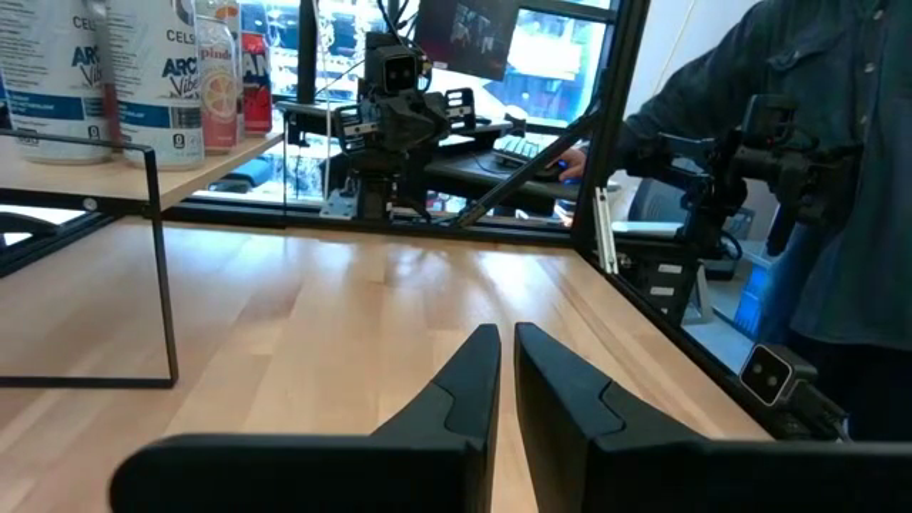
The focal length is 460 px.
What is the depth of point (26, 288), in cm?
44.9
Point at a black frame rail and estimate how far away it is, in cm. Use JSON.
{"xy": [14, 197], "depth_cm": 28.1}
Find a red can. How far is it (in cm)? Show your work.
Position in the image: (258, 86)
Endpoints: (255, 33), (258, 132)
Size in pixels = √((258 − 255)² + (132 − 33)²) = 99 px
Real size ≈ 11.7 cm
Depth = focal length × real size / size in pixels = 460 × 11.7 / 99 = 54.4 cm
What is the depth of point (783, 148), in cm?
56.9
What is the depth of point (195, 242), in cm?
61.5
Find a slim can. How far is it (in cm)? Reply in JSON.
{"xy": [150, 23], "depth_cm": 33.2}
